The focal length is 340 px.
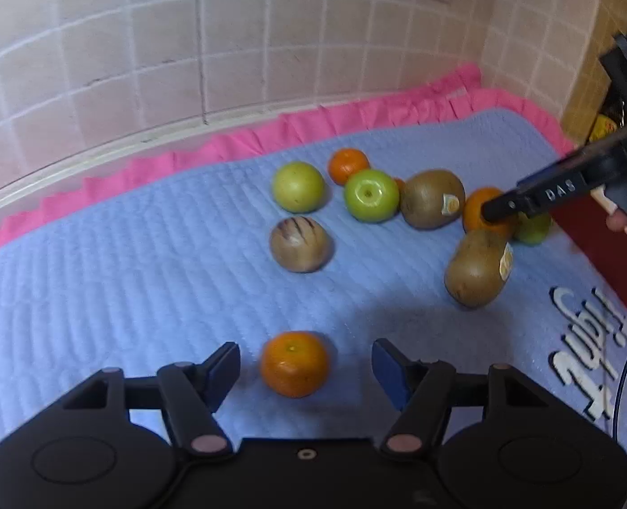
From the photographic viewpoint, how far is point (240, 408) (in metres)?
0.18

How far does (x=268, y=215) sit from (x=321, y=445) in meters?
0.24

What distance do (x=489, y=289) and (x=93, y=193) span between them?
359 mm

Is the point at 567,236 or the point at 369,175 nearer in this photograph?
the point at 369,175

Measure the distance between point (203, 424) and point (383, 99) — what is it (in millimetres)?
481

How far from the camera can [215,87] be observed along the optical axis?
0.34 m

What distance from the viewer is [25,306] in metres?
0.18

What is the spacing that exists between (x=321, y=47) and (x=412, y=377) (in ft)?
1.32

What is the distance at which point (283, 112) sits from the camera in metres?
0.40

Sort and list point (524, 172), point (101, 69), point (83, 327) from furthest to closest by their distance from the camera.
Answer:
point (524, 172), point (101, 69), point (83, 327)

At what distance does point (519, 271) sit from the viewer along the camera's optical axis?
27.8 cm

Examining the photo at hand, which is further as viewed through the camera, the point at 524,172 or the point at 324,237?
the point at 524,172

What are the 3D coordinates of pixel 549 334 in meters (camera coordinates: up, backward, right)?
(-0.065, -0.226, 0.202)

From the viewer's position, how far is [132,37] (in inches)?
9.54

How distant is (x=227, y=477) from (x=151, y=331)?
17.5 centimetres

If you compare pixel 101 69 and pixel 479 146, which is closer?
pixel 101 69

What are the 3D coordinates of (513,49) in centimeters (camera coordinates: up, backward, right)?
(37.7, -44.1, 36.5)

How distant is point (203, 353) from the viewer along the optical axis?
0.20 metres

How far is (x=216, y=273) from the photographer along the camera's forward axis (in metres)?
0.24

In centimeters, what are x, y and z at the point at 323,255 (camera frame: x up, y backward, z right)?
(-0.1, -24.0, 0.7)

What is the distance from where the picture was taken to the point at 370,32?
0.38 m

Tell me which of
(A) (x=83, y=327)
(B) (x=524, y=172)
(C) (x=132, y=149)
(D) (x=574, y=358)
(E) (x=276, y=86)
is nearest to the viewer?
(A) (x=83, y=327)

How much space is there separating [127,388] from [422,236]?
0.27 m
